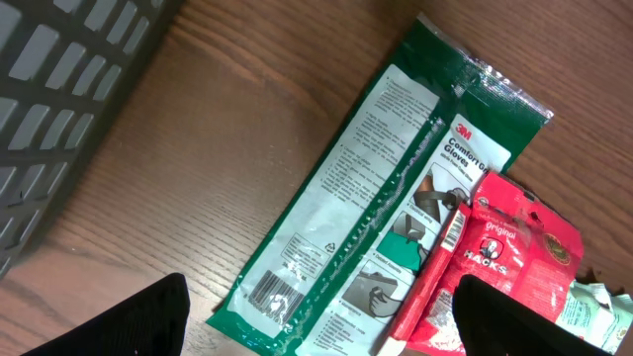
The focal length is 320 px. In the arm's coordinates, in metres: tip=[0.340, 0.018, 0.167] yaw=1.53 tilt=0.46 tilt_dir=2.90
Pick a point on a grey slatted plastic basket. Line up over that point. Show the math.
Grey slatted plastic basket: pixel (59, 90)
Going straight down, the gripper lands at: (297, 218)
Gap right in the picture ≈ -0.128 m
Gap up in the picture ≈ 0.078 m
Picture right, in the arm's axes = (cos(yaw), sin(yaw)) = (cos(1.53), sin(1.53)) = (0.041, 0.999)
Picture up, in the arm's axes = (-sin(yaw), cos(yaw)) = (-0.999, 0.041)
Move = gap right × picture right + gap up × picture up = -0.128 × (0.041, 0.999) + 0.078 × (-0.999, 0.041) = (-0.083, -0.125) m
Target = tip + move = (0.340, 0.018) + (-0.083, -0.125) = (0.257, -0.107) m
Distance to move = √((-0.083)² + (-0.125)²) = 0.150 m
Already lined up (within 0.02 m)? 0.150 ≥ 0.02, so no
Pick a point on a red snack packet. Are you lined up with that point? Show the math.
Red snack packet: pixel (504, 267)
Going straight down, the gripper lands at: (297, 218)
Gap right in the picture ≈ 0.161 m
Gap up in the picture ≈ -0.035 m
Picture right, in the arm's axes = (cos(yaw), sin(yaw)) = (cos(1.53), sin(1.53)) = (0.041, 0.999)
Picture up, in the arm's axes = (-sin(yaw), cos(yaw)) = (-0.999, 0.041)
Move = gap right × picture right + gap up × picture up = 0.161 × (0.041, 0.999) + (-0.035) × (-0.999, 0.041) = (0.042, 0.159) m
Target = tip + move = (0.340, 0.018) + (0.042, 0.159) = (0.382, 0.177) m
Distance to move = √(0.042² + 0.159²) = 0.164 m
Lined up (within 0.02 m)? 0.164 ≥ 0.02, so no
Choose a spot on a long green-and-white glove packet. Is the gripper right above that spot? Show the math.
Long green-and-white glove packet: pixel (386, 188)
Going straight down, the gripper lands at: (297, 218)
Gap right in the picture ≈ 0.071 m
Gap up in the picture ≈ 0.025 m
Picture right, in the arm's axes = (cos(yaw), sin(yaw)) = (cos(1.53), sin(1.53)) = (0.041, 0.999)
Picture up, in the arm's axes = (-sin(yaw), cos(yaw)) = (-0.999, 0.041)
Move = gap right × picture right + gap up × picture up = 0.071 × (0.041, 0.999) + 0.025 × (-0.999, 0.041) = (-0.022, 0.072) m
Target = tip + move = (0.340, 0.018) + (-0.022, 0.072) = (0.318, 0.090) m
Distance to move = √((-0.022)² + 0.072²) = 0.075 m
Lined up (within 0.02 m)? 0.075 ≥ 0.02, so no
